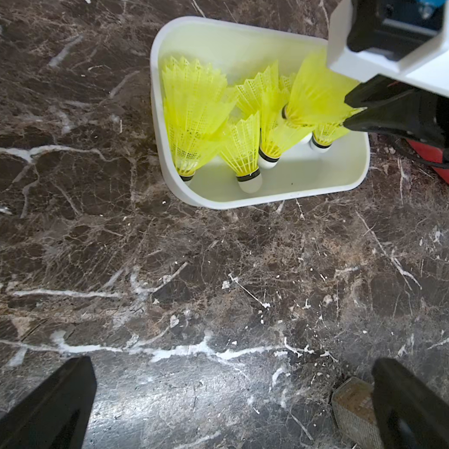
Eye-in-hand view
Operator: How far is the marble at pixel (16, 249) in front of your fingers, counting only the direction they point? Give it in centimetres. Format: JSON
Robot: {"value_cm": 13.2}
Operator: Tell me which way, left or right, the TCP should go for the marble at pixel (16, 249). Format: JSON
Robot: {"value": "left"}
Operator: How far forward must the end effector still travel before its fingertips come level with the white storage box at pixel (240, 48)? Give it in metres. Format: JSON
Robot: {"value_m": 0.273}
